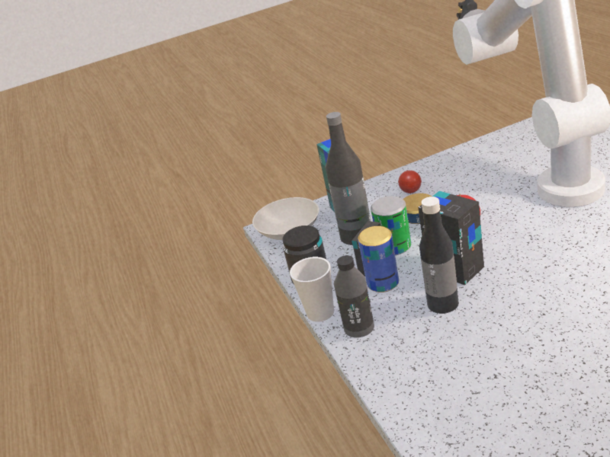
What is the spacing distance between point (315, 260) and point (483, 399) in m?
0.42

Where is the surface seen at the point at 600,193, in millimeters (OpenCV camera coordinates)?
(638, -77, 1554)

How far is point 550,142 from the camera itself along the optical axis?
1.51 m

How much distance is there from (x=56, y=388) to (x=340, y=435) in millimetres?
1002

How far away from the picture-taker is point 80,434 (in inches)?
85.56

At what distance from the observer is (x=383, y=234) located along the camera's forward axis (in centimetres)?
139.5

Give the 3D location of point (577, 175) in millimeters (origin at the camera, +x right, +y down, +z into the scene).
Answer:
(586, -114, 1545)

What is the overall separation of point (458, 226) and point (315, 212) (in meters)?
0.45

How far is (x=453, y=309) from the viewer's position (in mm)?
1353

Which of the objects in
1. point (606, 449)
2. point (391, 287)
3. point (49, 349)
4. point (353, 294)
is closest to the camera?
point (606, 449)

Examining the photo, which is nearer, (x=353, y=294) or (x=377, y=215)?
(x=353, y=294)

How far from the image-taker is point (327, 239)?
1.65 meters

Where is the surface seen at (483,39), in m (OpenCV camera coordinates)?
(0.416, -0.440, 1.675)

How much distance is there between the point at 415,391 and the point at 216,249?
5.880 ft

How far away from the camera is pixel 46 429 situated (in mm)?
2222

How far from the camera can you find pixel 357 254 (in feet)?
4.83

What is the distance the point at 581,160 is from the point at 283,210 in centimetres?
68.6

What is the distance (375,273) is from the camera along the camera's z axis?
1.41 meters

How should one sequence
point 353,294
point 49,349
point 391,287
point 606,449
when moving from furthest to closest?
point 49,349 > point 391,287 > point 353,294 > point 606,449

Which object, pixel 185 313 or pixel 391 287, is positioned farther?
pixel 185 313

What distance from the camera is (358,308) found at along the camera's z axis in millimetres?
1309

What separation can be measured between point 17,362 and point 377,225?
5.375 feet
